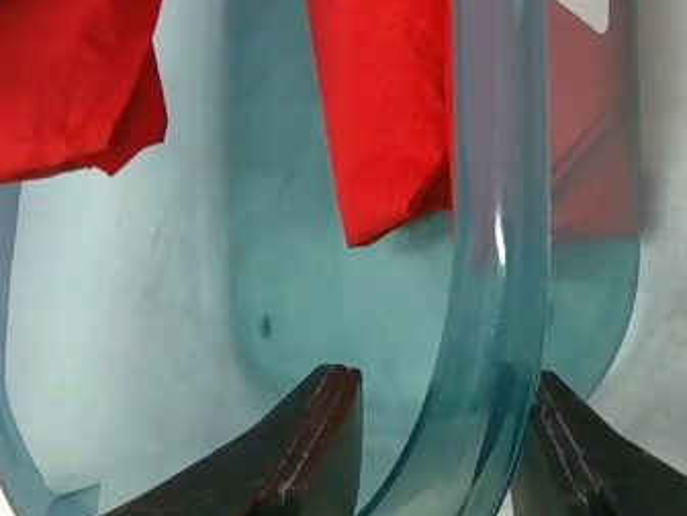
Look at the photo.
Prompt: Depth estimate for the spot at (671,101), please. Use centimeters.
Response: That's 18.4 centimeters.

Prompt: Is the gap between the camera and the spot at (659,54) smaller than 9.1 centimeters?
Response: No.

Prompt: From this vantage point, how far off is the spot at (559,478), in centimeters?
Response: About 9.5 centimeters from the camera.

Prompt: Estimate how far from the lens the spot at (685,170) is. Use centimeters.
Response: Somewhere near 18.0 centimeters.

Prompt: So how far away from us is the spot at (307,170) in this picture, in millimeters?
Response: 296 millimeters from the camera.

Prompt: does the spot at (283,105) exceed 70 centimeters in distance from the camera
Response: No.

